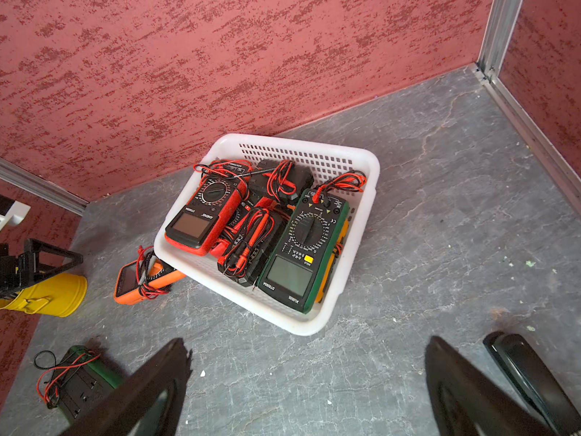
the surface at <173, 406> camera depth - 3.5 inches
the surface at <206, 278> observed depth - 14.7 inches
the surface at <150, 288> ↔ the surface at <418, 111> distance - 25.1 inches
deeper object, the surface at <287, 112> vs the surface at <410, 314> - The surface at <287, 112>
